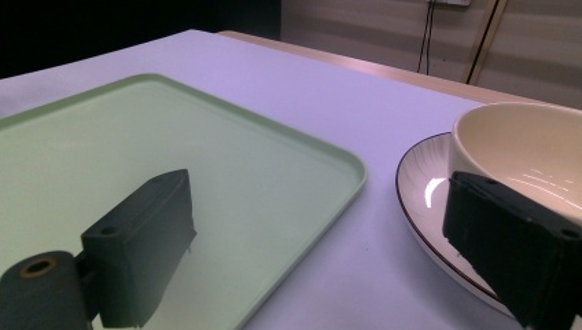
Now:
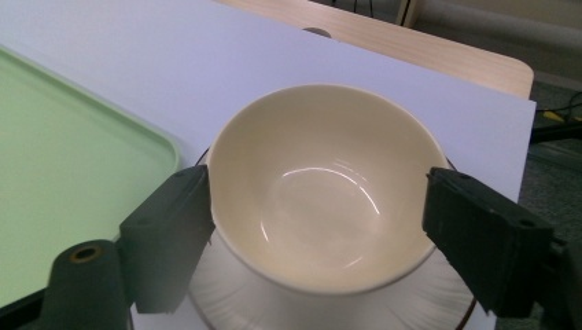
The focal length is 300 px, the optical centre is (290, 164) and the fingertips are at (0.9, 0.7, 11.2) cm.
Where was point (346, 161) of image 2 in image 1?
[546, 173]
